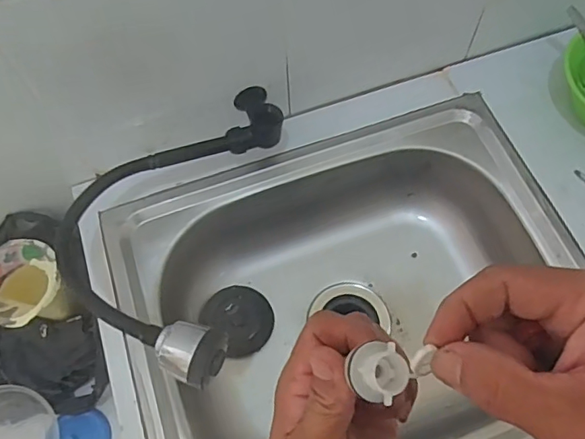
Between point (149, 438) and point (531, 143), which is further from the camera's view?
point (531, 143)

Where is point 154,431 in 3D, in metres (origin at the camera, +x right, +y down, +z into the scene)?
(-0.134, 0.205, 0.498)

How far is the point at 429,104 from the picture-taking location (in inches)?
26.32

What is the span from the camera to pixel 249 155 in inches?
25.24

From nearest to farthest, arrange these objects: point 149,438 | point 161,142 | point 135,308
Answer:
point 149,438 → point 135,308 → point 161,142

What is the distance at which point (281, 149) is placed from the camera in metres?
0.645

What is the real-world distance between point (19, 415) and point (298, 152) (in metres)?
0.464

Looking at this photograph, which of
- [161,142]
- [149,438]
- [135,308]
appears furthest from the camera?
[161,142]

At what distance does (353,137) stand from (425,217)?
14.7 centimetres

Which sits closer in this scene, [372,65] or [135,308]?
[135,308]

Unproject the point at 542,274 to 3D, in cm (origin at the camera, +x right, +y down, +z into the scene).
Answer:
(10.2, 2.2, 20.9)

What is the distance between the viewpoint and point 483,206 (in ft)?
2.114

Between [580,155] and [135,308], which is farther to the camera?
[580,155]

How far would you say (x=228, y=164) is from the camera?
2.090ft

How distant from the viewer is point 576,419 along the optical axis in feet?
0.597

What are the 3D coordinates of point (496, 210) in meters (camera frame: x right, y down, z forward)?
(0.252, -0.011, 0.635)

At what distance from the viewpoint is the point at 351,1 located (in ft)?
2.108

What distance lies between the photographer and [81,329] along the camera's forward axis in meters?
0.610

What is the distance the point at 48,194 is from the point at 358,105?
483 mm

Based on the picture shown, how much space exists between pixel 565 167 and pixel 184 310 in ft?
1.620

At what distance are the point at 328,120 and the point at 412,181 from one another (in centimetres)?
13.8

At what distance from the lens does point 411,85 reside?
2.222 feet

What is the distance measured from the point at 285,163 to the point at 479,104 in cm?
25.8
